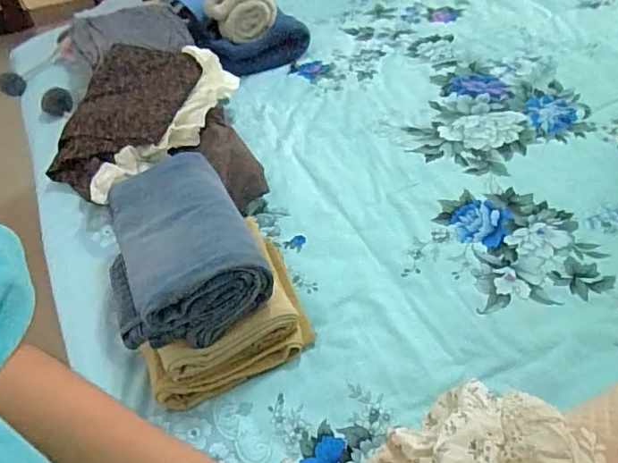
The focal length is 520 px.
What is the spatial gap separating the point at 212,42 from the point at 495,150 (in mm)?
737

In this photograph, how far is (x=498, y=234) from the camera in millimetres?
867

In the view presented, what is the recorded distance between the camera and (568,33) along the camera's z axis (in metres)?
1.270

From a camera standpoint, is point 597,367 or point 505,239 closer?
point 597,367

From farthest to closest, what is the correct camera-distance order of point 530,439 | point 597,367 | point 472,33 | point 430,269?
point 472,33 → point 430,269 → point 597,367 → point 530,439

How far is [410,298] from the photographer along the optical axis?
806 mm

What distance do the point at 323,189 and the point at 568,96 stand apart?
2.005ft

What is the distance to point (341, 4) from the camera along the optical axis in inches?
61.36

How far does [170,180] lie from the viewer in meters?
0.800

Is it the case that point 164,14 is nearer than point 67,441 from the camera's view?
No

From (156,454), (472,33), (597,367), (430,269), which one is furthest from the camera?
(472,33)

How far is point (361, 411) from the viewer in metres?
0.685

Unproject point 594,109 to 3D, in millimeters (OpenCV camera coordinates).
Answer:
(618, -265, 1081)

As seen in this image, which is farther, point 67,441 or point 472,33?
point 472,33

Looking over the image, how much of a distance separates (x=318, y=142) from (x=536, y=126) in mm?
463

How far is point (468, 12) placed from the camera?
144.6cm

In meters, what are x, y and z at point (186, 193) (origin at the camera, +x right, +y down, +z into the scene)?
(-0.180, -0.056, 0.776)

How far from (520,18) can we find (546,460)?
4.282ft

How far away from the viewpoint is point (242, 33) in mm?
1294

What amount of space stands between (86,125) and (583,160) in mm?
975

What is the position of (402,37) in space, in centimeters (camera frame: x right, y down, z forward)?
(25.1, -52.2, 137.2)

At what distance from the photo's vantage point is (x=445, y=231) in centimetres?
89.2

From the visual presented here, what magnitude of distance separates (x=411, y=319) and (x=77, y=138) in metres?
0.721
